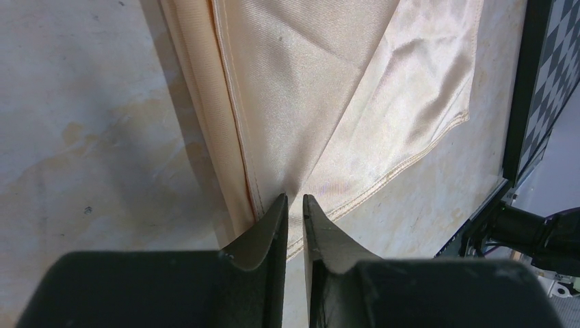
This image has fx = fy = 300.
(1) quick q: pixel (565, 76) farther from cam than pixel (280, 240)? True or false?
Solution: True
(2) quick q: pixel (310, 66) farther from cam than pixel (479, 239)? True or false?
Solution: False
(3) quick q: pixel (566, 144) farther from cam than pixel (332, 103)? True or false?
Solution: True
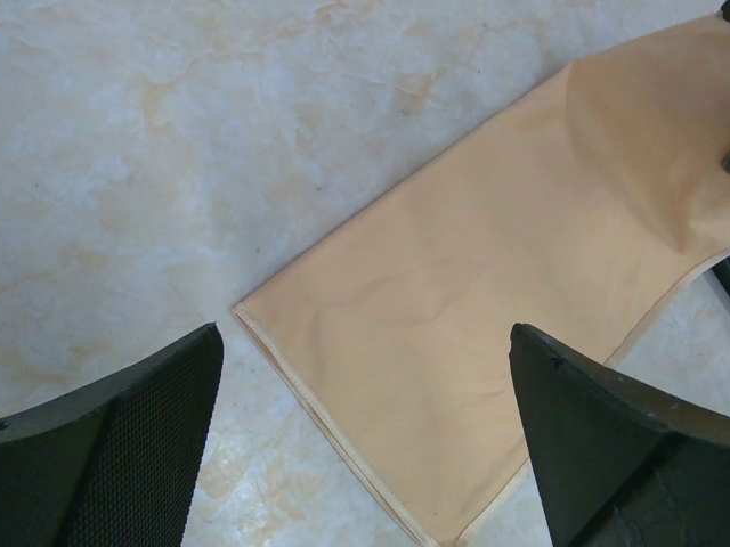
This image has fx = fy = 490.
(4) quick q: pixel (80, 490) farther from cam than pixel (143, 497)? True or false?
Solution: False
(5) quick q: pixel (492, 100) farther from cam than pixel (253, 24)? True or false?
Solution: True
